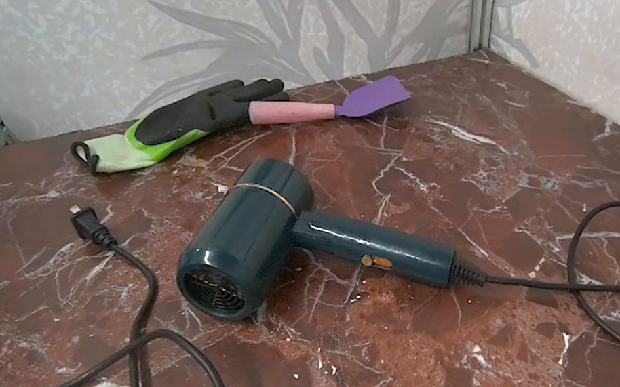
**From the camera's point of view, is the point at (139,335) or the point at (3,228) farther away?**
point at (3,228)

**How far does the camera sit from the glove at (174,131)? Give it in cm. No need to be exact. Number only.**
56

**between the point at (496,214) and the purple-bladed spatula at (330,108) which is further from camera**
purple-bladed spatula at (330,108)

**I want to know how far the point at (53,95) is from the camera. Give it in cm. No need to be exact. Number only.**
71

**Less than 100 cm from the camera: is that where the point at (178,169) is?**
yep

**Say the depth of the point at (489,149). Give it in cm. No need to be exact. Number only.**
50

